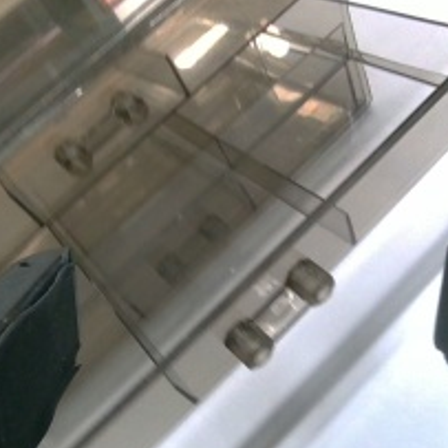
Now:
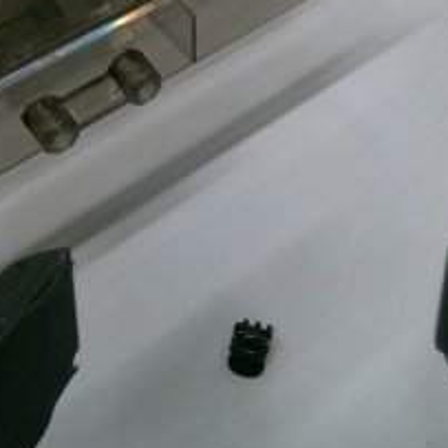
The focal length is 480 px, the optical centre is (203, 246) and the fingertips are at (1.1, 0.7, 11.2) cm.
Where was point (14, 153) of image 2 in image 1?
[219, 369]
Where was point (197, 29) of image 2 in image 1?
[352, 220]
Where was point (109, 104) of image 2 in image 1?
[294, 314]
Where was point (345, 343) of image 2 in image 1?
out of view
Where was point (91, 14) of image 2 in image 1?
[256, 227]
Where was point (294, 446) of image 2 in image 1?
out of view
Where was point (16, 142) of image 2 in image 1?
[219, 359]
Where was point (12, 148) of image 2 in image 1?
[217, 366]
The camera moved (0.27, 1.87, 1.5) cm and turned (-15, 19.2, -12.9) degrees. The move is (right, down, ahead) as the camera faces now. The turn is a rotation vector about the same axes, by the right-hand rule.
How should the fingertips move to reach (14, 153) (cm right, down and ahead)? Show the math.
Match in image 1: (219, 369)
Lens distortion: small
With the camera's turn undone = (219, 369) rotated by (15, -19.2, 12.9) degrees = (41, 226)
Shift in y = 226 − 153 = 73 px
Pixels from centre = 226 − 246 = -20 px
Depth = (focal length × move down − pixels from centre × move ahead) / shift = (480 × 1.87 − (-20) × 1.5) / 73 = (897.6 − (-30)) / 73 = 927.6 / 73 = 12.7 cm
Right of the camera = (x − centre x) × depth / focal length = (14 − 203) × 12.7 / 480 = -5.0 cm
Down from the camera = (y − centre y) × depth / focal length = (153 − 246) × 12.7 / 480 = -2.5 cm
From the fingertips = (right, down, depth) − fingertips = (-5.0, -2.5, 12.7) − (1.1, 0.7, 11.2) = (-6.1, -3.2, 1.5) cm
Is that point where the fingertips would close? no
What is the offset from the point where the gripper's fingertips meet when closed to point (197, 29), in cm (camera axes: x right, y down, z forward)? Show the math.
Match in image 1: (352, 220)
Lens distortion: small
With the camera's turn undone = (352, 220) rotated by (15, -19.2, 12.9) degrees = (206, 110)
Shift in y = 110 − 29 = 81 px
Pixels from centre = 110 − 246 = -136 px
Depth = (focal length × move down − pixels from centre × move ahead) / shift = (480 × 1.87 − (-136) × 1.5) / 81 = (897.6 − (-204)) / 81 = 1101.6 / 81 = 13.6 cm
Right of the camera = (x − centre x) × depth / focal length = (197 − 203) × 13.6 / 480 = -0.2 cm
Down from the camera = (y − centre y) × depth / focal length = (29 − 246) × 13.6 / 480 = -6.1 cm
From the fingertips = (right, down, depth) − fingertips = (-0.2, -6.1, 13.6) − (1.1, 0.7, 11.2) = (-1.3, -6.8, 2.4) cm
Is that point where the fingertips would close? no
